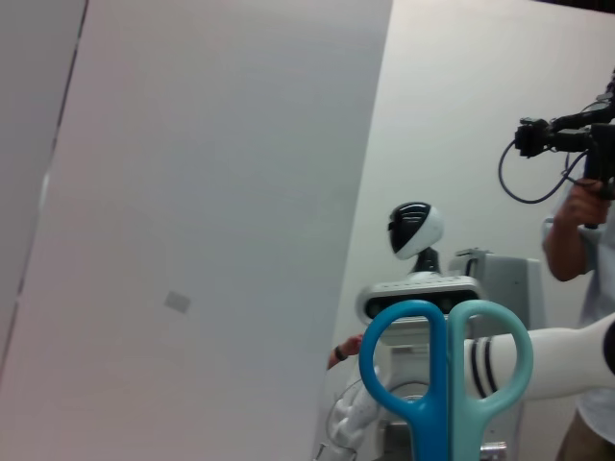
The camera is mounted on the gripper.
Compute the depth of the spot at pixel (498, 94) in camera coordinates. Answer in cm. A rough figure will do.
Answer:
Approx. 254 centimeters
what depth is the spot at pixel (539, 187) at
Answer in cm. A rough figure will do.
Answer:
Approx. 253 centimeters
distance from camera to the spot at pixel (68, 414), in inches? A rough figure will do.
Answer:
Approx. 29 inches
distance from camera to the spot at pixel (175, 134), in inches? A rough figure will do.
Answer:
Approx. 30 inches
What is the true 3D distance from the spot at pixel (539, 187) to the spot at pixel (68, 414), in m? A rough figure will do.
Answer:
Approx. 2.26 meters
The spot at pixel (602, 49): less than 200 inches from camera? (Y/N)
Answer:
Y
